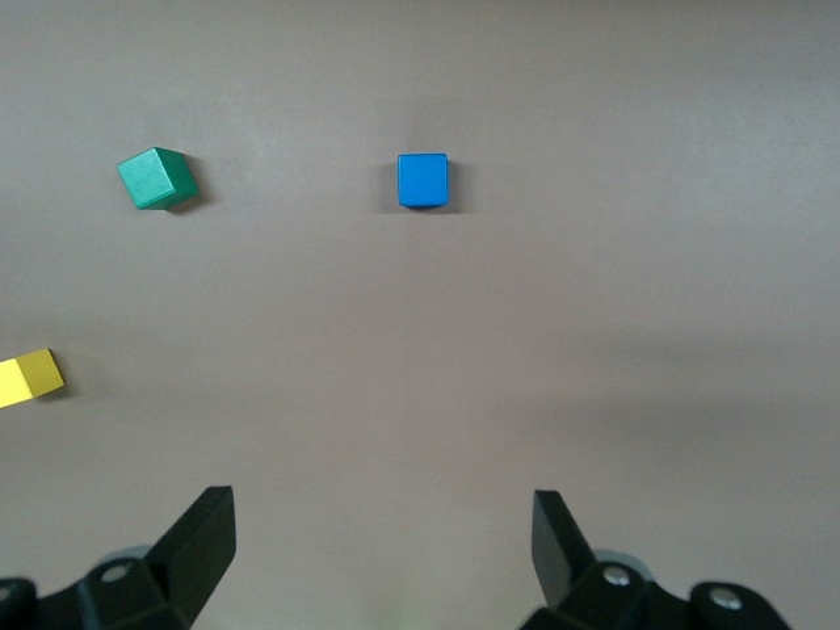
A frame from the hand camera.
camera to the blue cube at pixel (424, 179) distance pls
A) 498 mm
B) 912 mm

A)

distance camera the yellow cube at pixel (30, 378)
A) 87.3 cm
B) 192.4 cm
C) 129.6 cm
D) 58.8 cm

D)

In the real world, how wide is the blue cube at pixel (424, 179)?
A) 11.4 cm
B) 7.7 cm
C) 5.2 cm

C)

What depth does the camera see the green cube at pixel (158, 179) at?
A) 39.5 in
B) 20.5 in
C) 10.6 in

B)

